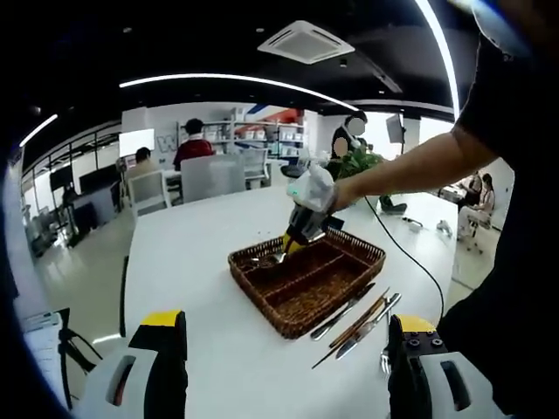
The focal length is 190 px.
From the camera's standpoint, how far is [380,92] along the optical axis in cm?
337.3

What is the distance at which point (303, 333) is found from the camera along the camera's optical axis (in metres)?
0.294

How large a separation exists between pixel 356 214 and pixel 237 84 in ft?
16.270

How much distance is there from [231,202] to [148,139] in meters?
2.487

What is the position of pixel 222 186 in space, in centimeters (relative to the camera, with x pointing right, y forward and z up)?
(-46.4, 119.1, 28.0)

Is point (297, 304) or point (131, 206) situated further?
point (131, 206)

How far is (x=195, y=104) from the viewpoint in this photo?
3960 millimetres

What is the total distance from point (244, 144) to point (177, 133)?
6.920 feet

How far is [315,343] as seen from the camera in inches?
10.86

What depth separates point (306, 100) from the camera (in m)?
5.167

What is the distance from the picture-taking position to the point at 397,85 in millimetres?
2570

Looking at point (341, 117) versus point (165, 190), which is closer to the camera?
point (165, 190)

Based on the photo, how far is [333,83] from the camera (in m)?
3.499

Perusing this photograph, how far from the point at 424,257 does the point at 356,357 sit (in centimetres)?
45.7

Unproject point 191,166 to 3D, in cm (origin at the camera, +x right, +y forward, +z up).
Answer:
(-66.5, 107.7, 41.3)

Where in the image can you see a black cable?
[413, 259]

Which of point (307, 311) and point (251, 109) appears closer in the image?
point (307, 311)

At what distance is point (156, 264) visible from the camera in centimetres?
43.8
